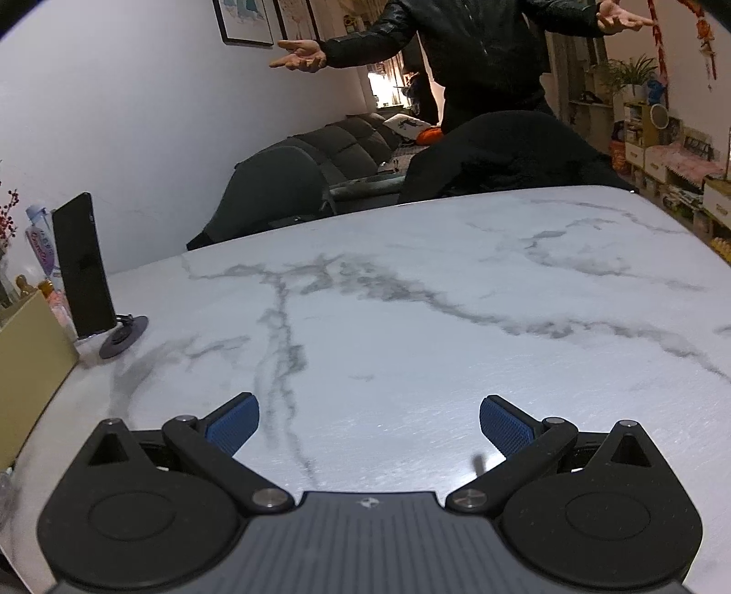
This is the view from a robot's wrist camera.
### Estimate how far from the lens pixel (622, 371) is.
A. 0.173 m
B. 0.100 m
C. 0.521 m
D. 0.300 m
A

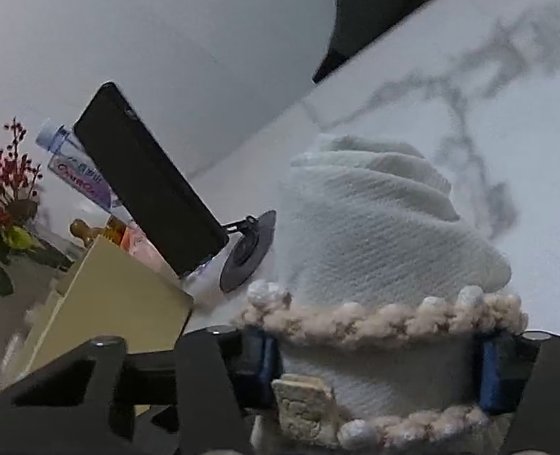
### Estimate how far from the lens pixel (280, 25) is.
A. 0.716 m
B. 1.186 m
B

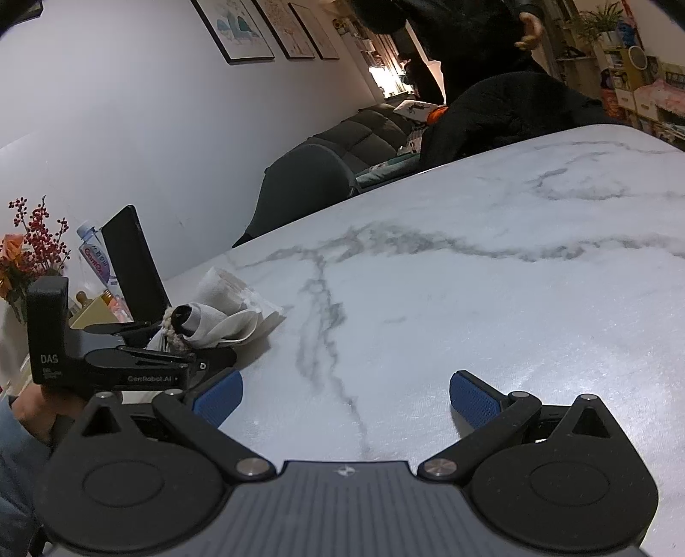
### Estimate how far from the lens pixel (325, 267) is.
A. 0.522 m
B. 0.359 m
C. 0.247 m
B

